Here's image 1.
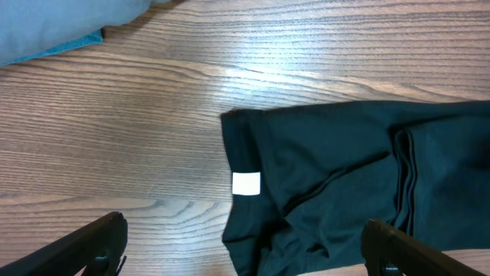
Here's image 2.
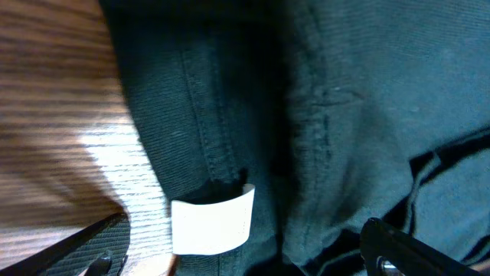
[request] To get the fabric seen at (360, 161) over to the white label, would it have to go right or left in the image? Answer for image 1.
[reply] Left
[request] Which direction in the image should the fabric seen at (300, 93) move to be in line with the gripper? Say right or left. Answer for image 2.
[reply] Left
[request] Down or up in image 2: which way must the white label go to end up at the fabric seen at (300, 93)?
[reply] Up
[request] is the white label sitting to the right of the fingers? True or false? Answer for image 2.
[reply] False
